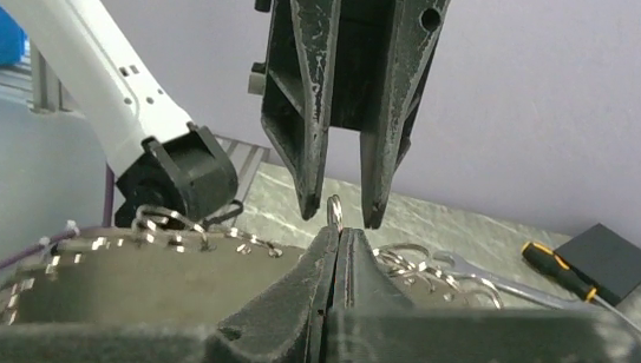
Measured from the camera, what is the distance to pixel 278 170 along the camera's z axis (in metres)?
0.73

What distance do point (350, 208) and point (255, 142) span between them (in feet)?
0.59

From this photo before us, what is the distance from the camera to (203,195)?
42.6cm

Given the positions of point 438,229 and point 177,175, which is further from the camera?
point 438,229

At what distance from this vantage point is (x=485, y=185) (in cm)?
75.2

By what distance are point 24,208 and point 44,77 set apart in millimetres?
232

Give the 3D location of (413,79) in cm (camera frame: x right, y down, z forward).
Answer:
(3.5, -3.8, 18.7)

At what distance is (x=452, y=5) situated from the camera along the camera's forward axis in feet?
2.06

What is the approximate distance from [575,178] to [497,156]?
12.8 cm

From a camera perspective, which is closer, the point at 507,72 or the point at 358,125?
the point at 358,125

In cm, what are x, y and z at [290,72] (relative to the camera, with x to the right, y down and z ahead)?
(-1.2, -4.6, 21.8)

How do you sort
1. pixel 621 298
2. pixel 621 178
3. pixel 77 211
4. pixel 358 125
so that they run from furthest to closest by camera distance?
pixel 621 178, pixel 621 298, pixel 77 211, pixel 358 125

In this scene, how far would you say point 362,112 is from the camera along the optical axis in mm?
235

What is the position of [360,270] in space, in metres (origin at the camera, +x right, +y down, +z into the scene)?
(0.008, 0.018, 0.105)

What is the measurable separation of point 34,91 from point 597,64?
2.465 feet

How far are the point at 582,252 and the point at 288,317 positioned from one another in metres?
0.70

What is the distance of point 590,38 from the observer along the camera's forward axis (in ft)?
2.08

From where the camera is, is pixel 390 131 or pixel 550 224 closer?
pixel 390 131

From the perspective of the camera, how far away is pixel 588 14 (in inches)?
24.38

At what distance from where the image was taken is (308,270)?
0.11 m

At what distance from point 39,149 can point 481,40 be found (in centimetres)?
56.3

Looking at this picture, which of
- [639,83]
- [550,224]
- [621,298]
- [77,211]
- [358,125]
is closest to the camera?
[358,125]

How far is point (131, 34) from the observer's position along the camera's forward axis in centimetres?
70.0
